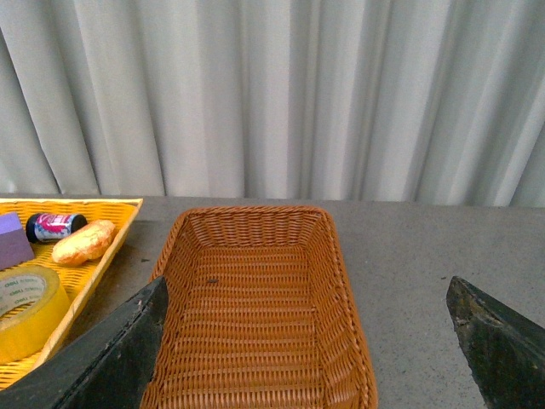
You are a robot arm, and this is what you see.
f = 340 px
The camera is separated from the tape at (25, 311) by 15 in.
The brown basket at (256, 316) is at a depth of 17 in.
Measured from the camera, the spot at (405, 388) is 14 in away.
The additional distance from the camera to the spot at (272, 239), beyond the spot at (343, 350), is 8 in.
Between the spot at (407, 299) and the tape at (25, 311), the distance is 19 in.
